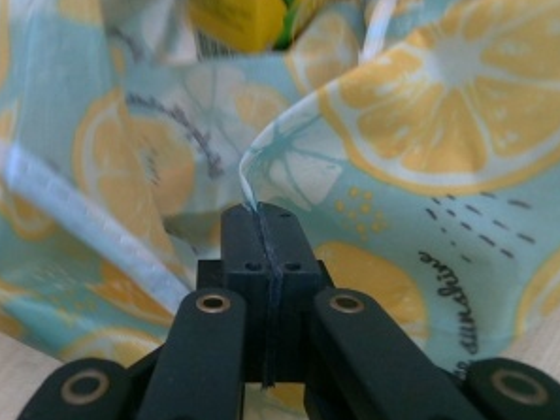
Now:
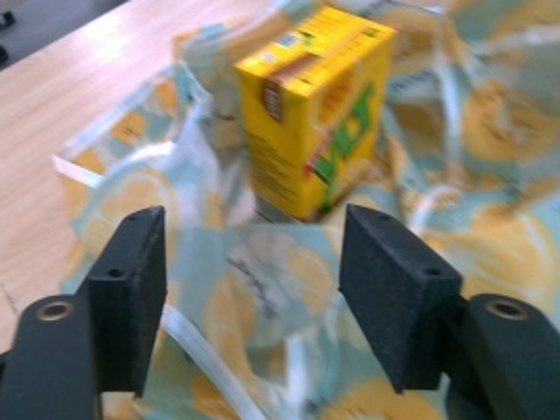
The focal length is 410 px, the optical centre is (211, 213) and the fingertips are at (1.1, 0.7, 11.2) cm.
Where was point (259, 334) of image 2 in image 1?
[199, 196]
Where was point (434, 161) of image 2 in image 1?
out of view
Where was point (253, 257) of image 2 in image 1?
[191, 101]
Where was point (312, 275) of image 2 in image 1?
[267, 120]
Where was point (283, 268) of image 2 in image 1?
[230, 112]
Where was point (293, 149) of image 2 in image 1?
out of view
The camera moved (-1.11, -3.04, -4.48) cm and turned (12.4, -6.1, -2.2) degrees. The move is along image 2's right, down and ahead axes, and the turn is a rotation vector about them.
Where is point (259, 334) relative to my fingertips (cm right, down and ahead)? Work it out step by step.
Same point in image 1: (199, 196)
Lens distortion: small
With the camera's turn undone = (199, 196) rotated by (-12.4, 6.1, 2.2) degrees = (242, 286)
Shift in y = 286 − 334 = -48 px
Pixels from centre = 286 − 213 = 73 px
Depth = (focal length × move down − pixels from centre × move ahead) ÷ shift = (410 × (-3.04) − 73 × (-4.48)) ÷ (-48) = (-1246.4 − (-327.04)) ÷ (-48) = -919.36 ÷ (-48) = 19.2 cm
Right of the camera = (x − centre x) × depth ÷ focal length = (259 − 211) × 19.2 ÷ 410 = 2.2 cm
Down from the camera = (y − centre y) × depth ÷ focal length = (334 − 213) × 19.2 ÷ 410 = 5.7 cm
From the fingertips = (right, down, depth) − fingertips = (2.2, 5.7, 19.2) − (1.1, 0.7, 11.2) = (1.1, 5.0, 8.0) cm
Would closing now pinch that exact spot? no
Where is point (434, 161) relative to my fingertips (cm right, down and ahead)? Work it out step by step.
Same point in image 1: out of view, so can't triangulate
Estimated depth ≈ 24.1 cm
Right of the camera ≈ 13.3 cm
Down from the camera ≈ -3.1 cm
From the fingertips = (right, down, depth) − fingertips = (13.3, -3.1, 24.1) − (1.1, 0.7, 11.2) = (12.2, -3.8, 12.9) cm
Would closing now pinch that exact spot? no
